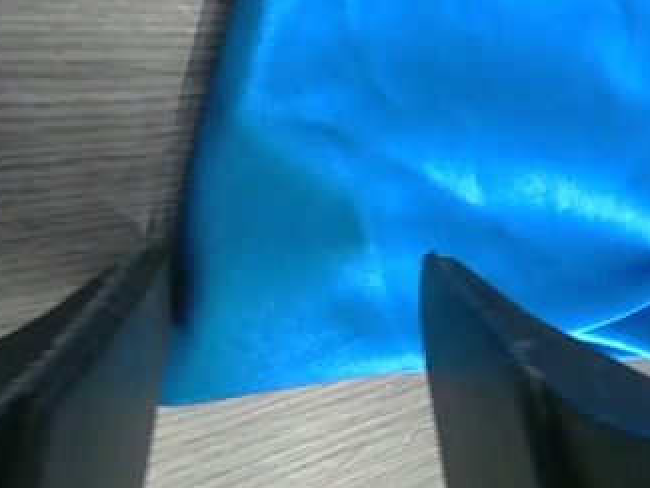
Does the camera see the spot at 553,59 at a greater distance than the spot at 393,409?
no
Compare the depth of the spot at 341,311 and the spot at 507,235; which is closer to the camera?
The spot at 341,311 is closer to the camera.
Give me the range from the camera to the spot at 331,93.
It's 0.154 m away.
At what distance from the camera does the spot at 299,337 appear?
Roughly 0.172 m.
How far does the spot at 385,383 lie from the point of view of this shot?
It's roughly 0.218 m from the lens.
Estimate how far the spot at 507,235 lies from the spot at 299,337 in the physical scene.
Roughly 0.070 m in a straight line.
